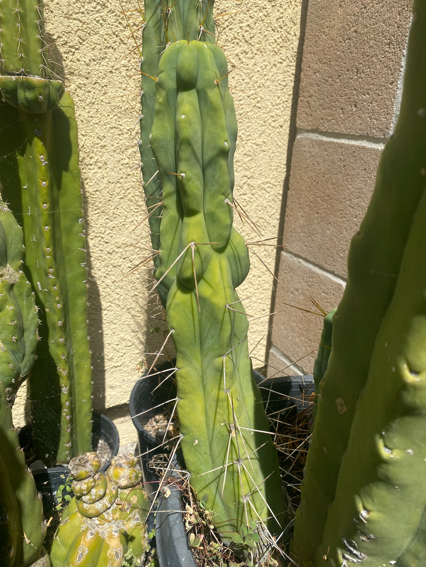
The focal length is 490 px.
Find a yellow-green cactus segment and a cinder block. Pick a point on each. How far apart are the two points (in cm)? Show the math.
Yellow-green cactus segment: at (215, 299), depth ≈ 44.2 cm
Cinder block: at (327, 199), depth ≈ 77.0 cm
Gap in the image plane ≈ 23.0 cm
Depth gap = 77.0 − 44.2 = 32.8 cm
Distance = √(gap in the image plane² + depth gap²) = √(23.0² + 32.8²) = 40.1 cm
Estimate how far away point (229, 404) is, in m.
0.46
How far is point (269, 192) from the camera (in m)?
0.86
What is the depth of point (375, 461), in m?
0.33
